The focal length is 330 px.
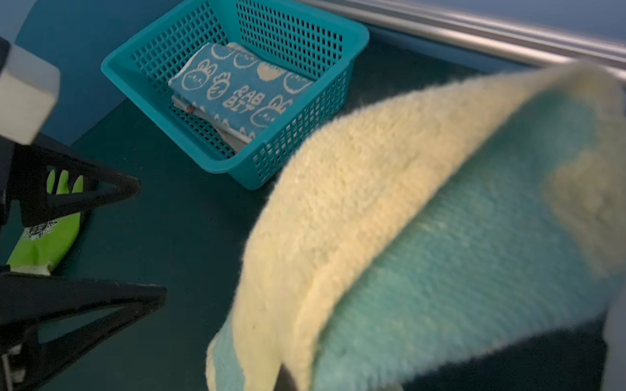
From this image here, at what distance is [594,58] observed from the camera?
1.172ft

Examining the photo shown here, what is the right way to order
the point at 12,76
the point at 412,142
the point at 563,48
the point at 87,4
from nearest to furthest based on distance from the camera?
the point at 412,142, the point at 12,76, the point at 563,48, the point at 87,4

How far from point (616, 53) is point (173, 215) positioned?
0.54 meters

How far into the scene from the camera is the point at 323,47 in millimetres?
480

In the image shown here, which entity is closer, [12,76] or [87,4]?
[12,76]

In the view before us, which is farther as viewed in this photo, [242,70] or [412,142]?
[242,70]

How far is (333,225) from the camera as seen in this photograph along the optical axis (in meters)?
0.07

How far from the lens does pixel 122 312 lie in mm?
180

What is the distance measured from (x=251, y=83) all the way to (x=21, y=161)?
1.124 feet

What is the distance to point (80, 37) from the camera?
55.8cm

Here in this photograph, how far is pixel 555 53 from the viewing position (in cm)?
37.4

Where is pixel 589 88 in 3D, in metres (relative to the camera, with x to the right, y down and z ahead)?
(0.054, -0.020, 0.067)

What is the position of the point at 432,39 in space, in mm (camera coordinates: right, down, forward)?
(164, -202, 454)

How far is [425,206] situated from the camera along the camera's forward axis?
0.207 feet

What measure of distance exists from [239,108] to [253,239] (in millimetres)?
425

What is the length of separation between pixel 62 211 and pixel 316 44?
38.4cm

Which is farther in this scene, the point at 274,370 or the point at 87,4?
the point at 87,4

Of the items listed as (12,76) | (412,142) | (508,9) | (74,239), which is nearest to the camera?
(412,142)

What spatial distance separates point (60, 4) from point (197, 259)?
1.573 ft

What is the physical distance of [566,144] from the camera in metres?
0.07

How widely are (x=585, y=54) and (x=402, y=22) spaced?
21.4 centimetres

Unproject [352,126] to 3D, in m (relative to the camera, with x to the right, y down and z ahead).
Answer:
(0.008, -0.014, 0.072)

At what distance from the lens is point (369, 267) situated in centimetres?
6.5
